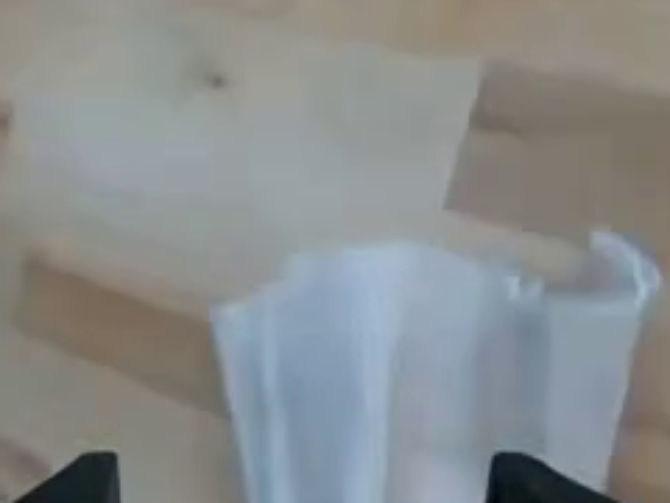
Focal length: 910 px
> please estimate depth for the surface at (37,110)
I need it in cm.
Looks like 34.6cm.
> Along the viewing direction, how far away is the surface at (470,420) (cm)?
The camera is 22.7cm from the surface at (470,420).
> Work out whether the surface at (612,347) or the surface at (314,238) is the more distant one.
Probably the surface at (314,238).
